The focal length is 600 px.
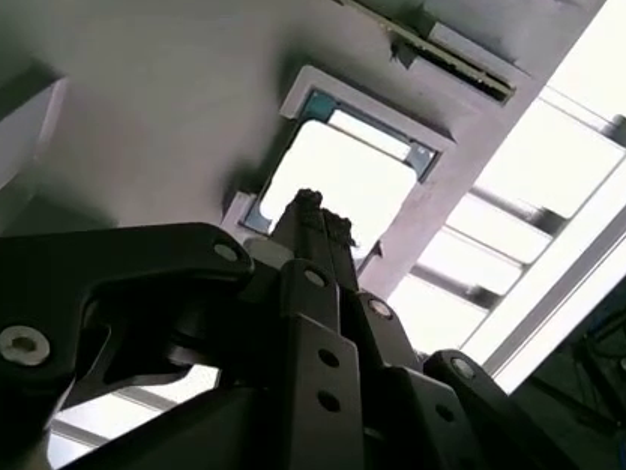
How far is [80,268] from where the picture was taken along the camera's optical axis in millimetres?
89

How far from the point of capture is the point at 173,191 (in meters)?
0.217

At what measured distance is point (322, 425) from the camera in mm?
77

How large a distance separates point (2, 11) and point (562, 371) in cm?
128.1

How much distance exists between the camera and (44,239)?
0.092m

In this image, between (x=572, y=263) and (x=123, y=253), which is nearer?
(x=123, y=253)

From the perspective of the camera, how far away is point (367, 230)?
21.0 centimetres

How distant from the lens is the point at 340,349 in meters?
0.097

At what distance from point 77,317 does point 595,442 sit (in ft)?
5.322

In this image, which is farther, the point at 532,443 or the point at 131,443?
the point at 532,443

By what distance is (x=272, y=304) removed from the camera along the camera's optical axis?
4.41 inches

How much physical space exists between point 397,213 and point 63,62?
0.127 metres

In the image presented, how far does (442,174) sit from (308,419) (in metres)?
0.154

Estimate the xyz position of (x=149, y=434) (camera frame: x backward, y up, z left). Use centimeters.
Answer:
(-7.1, -2.5, 2.0)

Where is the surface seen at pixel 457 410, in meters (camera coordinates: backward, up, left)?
(-0.097, -0.028, -0.023)

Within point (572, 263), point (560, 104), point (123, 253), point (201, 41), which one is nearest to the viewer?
point (123, 253)

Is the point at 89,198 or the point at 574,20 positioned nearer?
the point at 574,20

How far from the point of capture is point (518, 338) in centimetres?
26.1

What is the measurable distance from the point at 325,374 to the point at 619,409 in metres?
1.083

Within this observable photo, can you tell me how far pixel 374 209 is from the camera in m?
0.206

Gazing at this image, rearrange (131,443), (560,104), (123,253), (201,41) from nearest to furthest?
(131,443) → (123,253) → (201,41) → (560,104)

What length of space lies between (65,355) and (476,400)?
7.3 cm

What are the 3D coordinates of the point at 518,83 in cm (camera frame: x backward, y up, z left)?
(-17.9, 4.3, -5.9)
